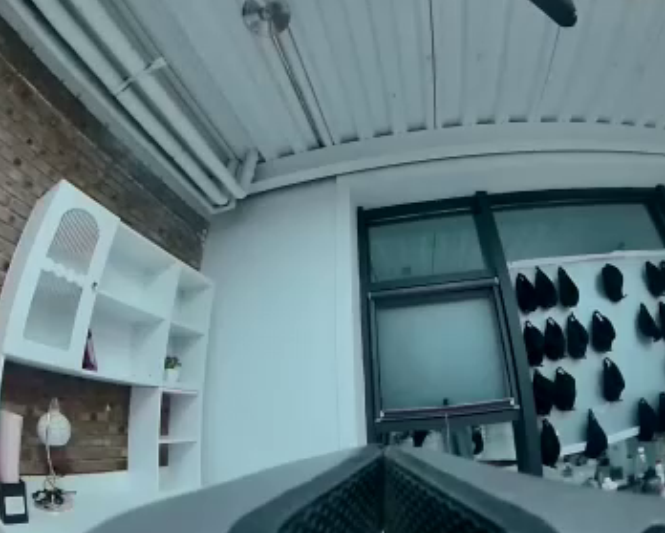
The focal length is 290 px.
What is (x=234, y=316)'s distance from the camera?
6.336ft

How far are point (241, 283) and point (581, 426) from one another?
8.126 ft

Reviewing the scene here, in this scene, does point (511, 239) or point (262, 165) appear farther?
point (262, 165)

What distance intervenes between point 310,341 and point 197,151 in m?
1.35

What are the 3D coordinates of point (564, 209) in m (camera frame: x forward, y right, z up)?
(1.965, 1.929, 0.545)

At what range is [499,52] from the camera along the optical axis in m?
1.41

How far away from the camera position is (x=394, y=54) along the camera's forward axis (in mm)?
1555

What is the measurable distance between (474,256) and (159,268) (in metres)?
2.15

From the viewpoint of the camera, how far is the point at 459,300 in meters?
1.84

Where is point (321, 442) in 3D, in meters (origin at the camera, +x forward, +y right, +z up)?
(1.375, -0.080, -0.929)

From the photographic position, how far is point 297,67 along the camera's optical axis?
167.3cm

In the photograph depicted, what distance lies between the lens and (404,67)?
1.62 m

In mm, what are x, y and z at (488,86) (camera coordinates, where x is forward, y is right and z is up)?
(1643, 1001, 1260)

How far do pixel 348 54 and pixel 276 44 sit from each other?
433 mm

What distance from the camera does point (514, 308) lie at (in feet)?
5.25

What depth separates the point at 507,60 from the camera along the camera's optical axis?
1445mm

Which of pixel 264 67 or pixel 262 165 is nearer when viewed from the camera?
pixel 264 67

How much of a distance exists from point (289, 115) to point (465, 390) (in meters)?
2.23

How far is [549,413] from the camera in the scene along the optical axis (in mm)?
1325

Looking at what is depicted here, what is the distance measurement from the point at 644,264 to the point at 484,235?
136.8cm
